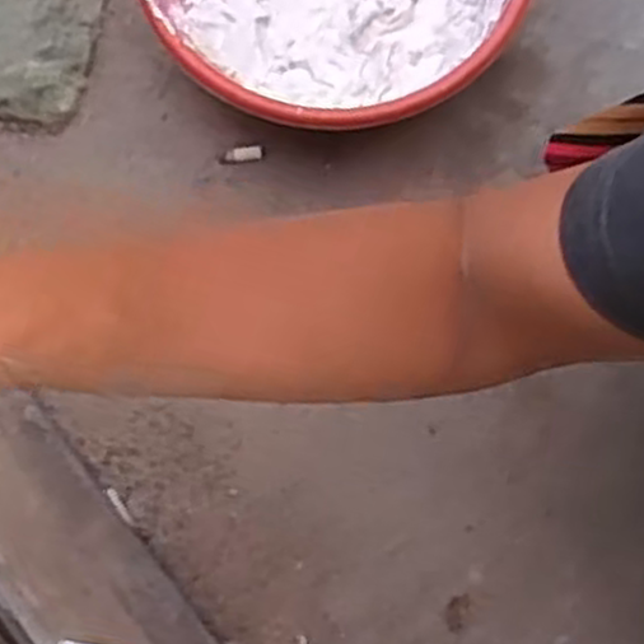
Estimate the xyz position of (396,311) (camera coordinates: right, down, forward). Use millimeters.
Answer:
(26, -4, 342)

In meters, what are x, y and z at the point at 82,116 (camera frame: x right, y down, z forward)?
(-0.170, -0.148, 0.714)

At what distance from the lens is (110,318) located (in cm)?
28.5

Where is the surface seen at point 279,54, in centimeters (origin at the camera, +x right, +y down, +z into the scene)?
(-3.1, -19.1, 69.6)

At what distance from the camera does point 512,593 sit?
0.660 meters

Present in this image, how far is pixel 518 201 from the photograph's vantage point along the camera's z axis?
34.6 cm

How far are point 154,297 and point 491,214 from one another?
0.121 meters

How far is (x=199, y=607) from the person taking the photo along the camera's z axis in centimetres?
66.9

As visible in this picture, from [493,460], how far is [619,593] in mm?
117

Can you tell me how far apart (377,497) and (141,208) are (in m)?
0.260

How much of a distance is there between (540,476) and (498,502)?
3.2 centimetres

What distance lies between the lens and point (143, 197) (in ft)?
2.348

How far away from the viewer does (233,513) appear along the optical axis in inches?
26.59

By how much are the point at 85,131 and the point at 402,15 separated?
24.1cm

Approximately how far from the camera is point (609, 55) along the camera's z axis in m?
0.697

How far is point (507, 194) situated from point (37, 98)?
0.446m

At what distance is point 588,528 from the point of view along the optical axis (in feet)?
2.156

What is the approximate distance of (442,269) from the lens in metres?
0.344
